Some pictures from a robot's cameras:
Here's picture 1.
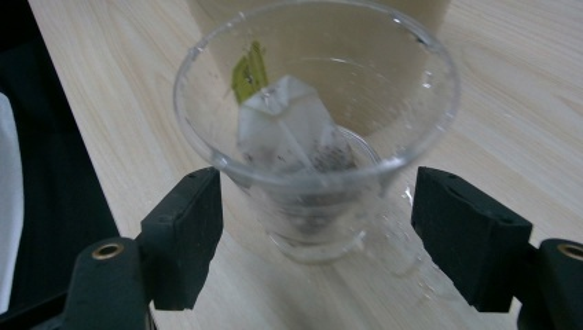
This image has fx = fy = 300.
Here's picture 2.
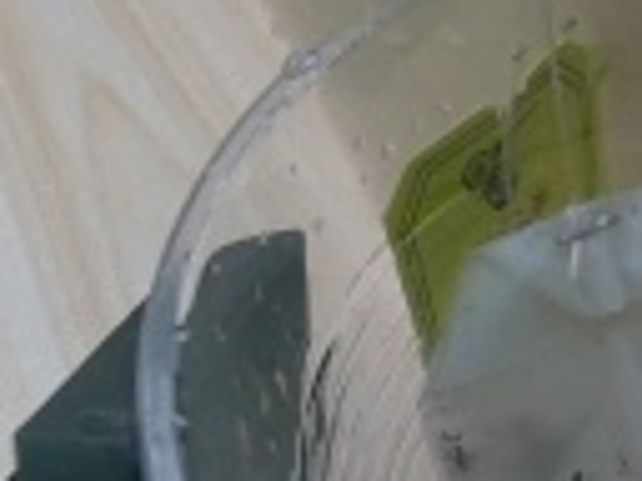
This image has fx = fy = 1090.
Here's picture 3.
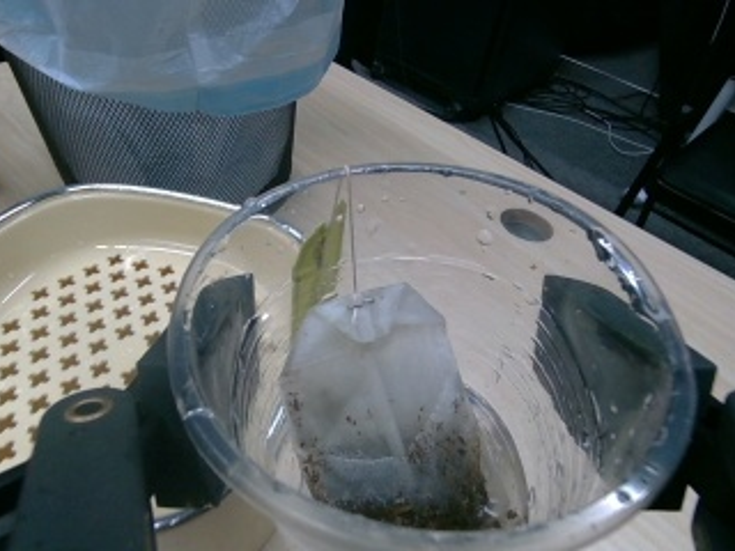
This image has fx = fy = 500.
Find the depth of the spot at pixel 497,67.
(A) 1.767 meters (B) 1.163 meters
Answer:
(A) 1.767 meters
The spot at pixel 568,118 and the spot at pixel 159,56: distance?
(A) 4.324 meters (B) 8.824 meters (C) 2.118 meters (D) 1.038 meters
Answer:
(C) 2.118 meters
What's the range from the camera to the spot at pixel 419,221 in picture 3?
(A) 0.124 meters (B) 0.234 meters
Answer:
(A) 0.124 meters
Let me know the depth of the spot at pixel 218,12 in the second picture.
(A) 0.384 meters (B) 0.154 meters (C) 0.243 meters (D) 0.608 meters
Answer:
(C) 0.243 meters
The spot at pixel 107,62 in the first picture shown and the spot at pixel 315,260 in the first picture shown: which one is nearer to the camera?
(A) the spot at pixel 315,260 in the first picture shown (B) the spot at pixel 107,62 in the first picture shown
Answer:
(A) the spot at pixel 315,260 in the first picture shown
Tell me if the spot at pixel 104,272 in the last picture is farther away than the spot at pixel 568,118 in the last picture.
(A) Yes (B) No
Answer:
(B) No
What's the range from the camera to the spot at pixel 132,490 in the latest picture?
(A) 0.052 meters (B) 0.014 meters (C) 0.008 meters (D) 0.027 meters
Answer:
(A) 0.052 meters
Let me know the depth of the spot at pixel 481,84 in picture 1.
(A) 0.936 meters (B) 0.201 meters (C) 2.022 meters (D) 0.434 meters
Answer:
(B) 0.201 meters
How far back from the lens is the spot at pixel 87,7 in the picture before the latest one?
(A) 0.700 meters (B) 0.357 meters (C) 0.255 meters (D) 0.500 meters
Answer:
(C) 0.255 meters
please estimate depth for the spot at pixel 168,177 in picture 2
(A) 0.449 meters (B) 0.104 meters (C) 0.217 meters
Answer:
(C) 0.217 meters
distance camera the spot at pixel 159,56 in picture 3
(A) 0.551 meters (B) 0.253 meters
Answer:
(B) 0.253 meters
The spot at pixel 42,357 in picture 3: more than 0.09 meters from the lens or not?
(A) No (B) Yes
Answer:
(B) Yes
